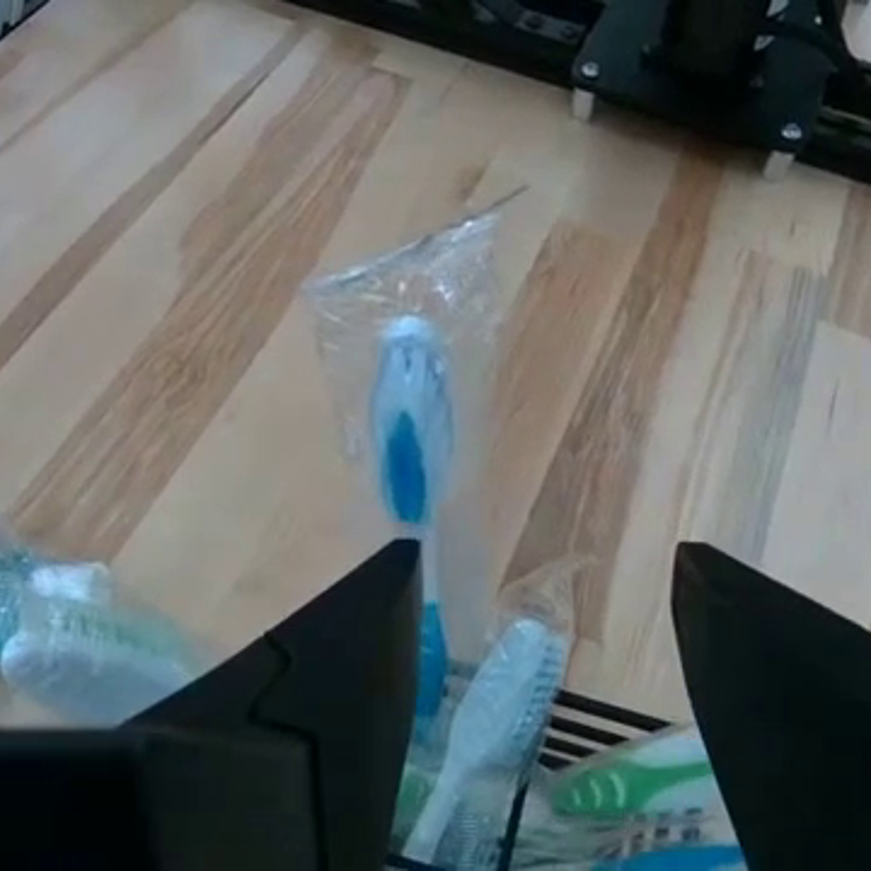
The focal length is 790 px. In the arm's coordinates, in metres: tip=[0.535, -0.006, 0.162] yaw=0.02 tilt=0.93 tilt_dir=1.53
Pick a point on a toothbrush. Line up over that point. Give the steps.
Toothbrush: pixel (504, 710)
Spot straight below the gripper: (507, 676)
Gap right in the image ≈ -0.001 m
Gap up in the image ≈ -0.006 m
Image right, in the arm's axes = (cos(yaw), sin(yaw)) = (cos(0.02), sin(0.02)) = (1.000, 0.020)
Image up, in the arm's axes = (-sin(yaw), cos(yaw)) = (-0.020, 1.000)
Move = gap right × image right + gap up × image up = -0.001 × (1.000, 0.020) + (-0.006) × (-0.020, 1.000) = (-0.001, -0.006) m
Target = tip + move = (0.535, -0.006) + (-0.001, -0.006) = (0.534, -0.012) m
Distance to move = √((-0.001)² + (-0.006)²) = 0.006 m
Lined up before moving (within 0.02 m)? 0.006 < 0.02, so yes
